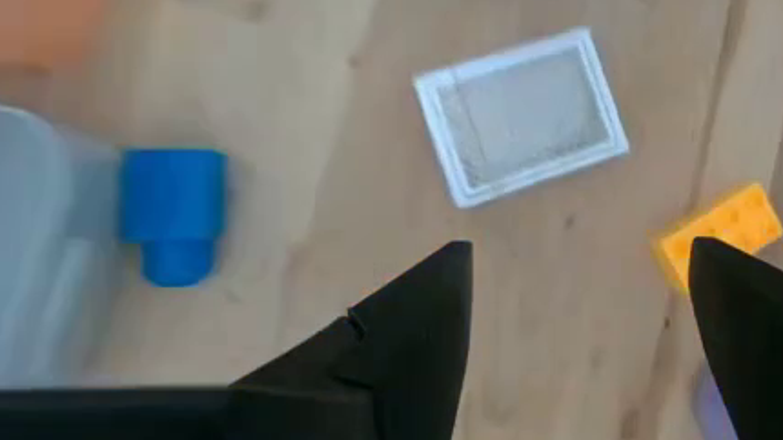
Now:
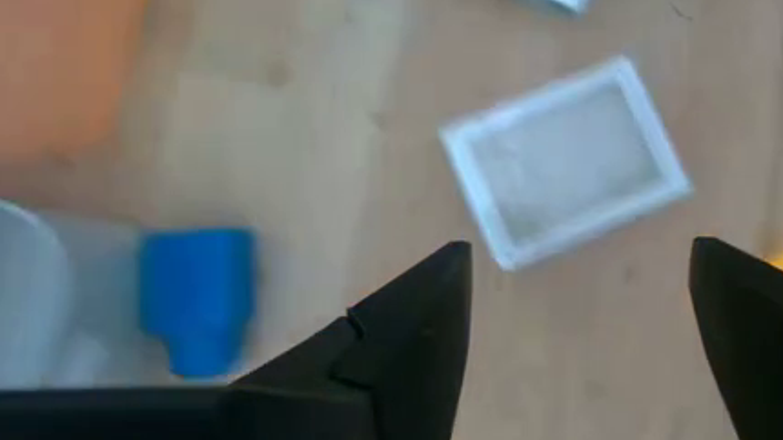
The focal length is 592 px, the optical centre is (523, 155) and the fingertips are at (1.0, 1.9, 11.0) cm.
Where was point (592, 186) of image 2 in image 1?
[544, 140]
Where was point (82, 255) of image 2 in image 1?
[73, 164]
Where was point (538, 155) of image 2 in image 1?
[499, 108]
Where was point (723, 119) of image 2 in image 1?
[664, 92]
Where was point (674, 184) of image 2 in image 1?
[618, 146]
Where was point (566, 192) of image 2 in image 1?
[521, 143]
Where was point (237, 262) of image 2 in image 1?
[212, 182]
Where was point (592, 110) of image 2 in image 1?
[550, 72]
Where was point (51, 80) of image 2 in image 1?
out of view
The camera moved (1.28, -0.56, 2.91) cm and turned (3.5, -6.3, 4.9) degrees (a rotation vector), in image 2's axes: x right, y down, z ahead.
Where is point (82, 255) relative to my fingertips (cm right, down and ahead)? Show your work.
Same point in image 1: (73, 164)
Lens distortion: small
With the camera's turn undone = (73, 164) rotated by (-3.5, 6.3, -4.9) degrees = (170, 232)
Disparity in x = 170 - 82 = 88 px
Pixels from centre = 170 - 523 = -353 px
Depth = (focal length * move right - pixels from centre * move ahead) / disparity = (592 * 1.28 - (-353) * 2.91) / 88 = (757.76 - (-1027.23)) / 88 = 1784.99 / 88 = 20.3 cm
Right of the camera: about -15.3 cm
Down from the camera: about 3.5 cm
From the fingertips = (right, down, depth) - fingertips = (-15.3, 3.5, 20.3) - (1.0, 1.9, 11.0) = (-16.3, 1.6, 9.3) cm
Is that point where the fingertips would close? no
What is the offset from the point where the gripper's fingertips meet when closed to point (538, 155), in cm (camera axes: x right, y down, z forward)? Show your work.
Same point in image 1: (499, 108)
Lens distortion: small
With the camera's turn undone = (499, 108) rotated by (-3.5, 6.3, -4.9) degrees = (562, 144)
Disparity in x = 562 - 538 = 24 px
Pixels from centre = 562 - 523 = 39 px
Depth = (focal length * move right - pixels from centre * move ahead) / disparity = (592 * 1.28 - 39 * 2.91) / 24 = (757.76 - 113.49) / 24 = 644.27 / 24 = 26.8 cm
Right of the camera = (x - centre x) * depth / focal length = (538 - 523) * 26.8 / 592 = 0.7 cm
Down from the camera = (y - centre y) * depth / focal length = (155 - 155) * 26.8 / 592 = 0.0 cm
From the fingertips = (right, down, depth) - fingertips = (0.7, 0.0, 26.8) - (1.0, 1.9, 11.0) = (-0.3, -1.9, 15.8) cm
Is that point where the fingertips would close? no
